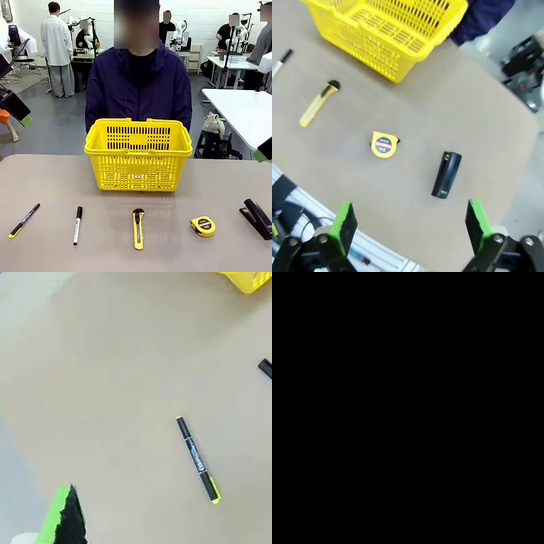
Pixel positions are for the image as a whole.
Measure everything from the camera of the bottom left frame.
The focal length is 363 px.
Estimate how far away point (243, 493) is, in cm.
48.8
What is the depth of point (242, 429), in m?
0.499
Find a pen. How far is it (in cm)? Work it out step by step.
Position in the image: (196, 460)
Edges: (179, 418), (218, 503)
Apparent span = sqrt((218 - 179)^2 + (503 - 418)^2) = 94 px
Physical span ≈ 13.5 cm
Depth = focal length * physical span / apparent span = 363 * 13.5 / 94 = 52.1 cm
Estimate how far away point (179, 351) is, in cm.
53.8
